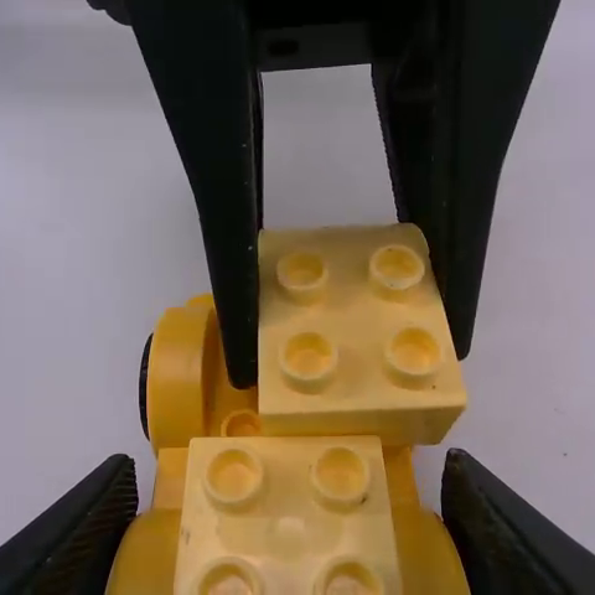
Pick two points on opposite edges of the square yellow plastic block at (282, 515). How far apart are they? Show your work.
Physical size: about 3.1 cm
Edge pixels: (182, 515), (391, 515)
Size in the image = 391 - 182 = 209 px
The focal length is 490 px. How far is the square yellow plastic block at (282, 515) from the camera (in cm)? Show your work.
Distance from the camera = focal length * physical size / size in the image = 490 * 3.1 / 209 = 7.3 cm
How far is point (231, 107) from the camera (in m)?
0.070
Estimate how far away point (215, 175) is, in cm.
7.4
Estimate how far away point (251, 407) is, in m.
0.098
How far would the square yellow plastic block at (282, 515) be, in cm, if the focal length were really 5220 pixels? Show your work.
Distance from the camera = focal length * physical size / size in the image = 5220 * 3.1 / 209 = 77.4 cm
